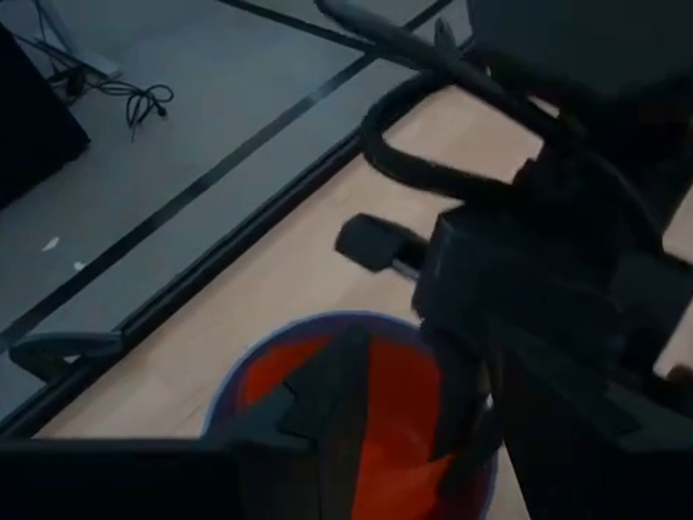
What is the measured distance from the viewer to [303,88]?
78.47 inches

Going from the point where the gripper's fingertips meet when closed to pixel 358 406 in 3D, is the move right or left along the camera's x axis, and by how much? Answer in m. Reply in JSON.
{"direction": "left", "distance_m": 0.018}

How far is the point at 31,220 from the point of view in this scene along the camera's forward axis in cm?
176.9

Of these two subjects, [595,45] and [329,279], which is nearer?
[595,45]

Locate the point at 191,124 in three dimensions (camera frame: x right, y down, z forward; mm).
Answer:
(-625, -548, 1963)

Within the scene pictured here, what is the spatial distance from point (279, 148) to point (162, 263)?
1.964ft

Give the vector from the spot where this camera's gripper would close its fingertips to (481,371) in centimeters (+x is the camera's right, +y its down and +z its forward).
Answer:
(3.3, 2.5, 7.4)

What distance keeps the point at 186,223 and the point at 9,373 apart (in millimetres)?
647

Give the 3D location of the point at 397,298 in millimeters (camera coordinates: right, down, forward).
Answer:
(51, 38, 460)

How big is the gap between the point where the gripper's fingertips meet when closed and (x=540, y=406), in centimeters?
3.6

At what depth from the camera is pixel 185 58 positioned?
2.285 metres

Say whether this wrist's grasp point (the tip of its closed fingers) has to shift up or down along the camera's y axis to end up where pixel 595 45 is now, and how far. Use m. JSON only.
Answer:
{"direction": "up", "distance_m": 0.070}

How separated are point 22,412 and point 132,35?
255.9cm

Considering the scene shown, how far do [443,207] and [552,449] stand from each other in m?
0.464

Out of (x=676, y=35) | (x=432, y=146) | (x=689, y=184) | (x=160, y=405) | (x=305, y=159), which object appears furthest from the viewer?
(x=305, y=159)

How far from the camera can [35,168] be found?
6.065 feet

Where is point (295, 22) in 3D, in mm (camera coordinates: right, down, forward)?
(-249, -1177, 2347)

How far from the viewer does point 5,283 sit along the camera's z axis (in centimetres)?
159.9

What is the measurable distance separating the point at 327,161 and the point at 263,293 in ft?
0.613

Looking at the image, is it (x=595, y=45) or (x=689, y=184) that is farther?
(x=689, y=184)

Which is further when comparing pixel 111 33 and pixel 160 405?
pixel 111 33

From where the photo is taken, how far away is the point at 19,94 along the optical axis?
169.1 centimetres

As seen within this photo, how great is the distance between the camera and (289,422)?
2.46 inches

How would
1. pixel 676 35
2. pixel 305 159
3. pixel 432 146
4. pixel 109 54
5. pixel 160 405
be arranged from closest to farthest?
pixel 676 35
pixel 160 405
pixel 432 146
pixel 305 159
pixel 109 54

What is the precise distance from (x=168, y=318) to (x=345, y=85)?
1677mm

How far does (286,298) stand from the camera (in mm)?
483

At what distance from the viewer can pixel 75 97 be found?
218.6 centimetres
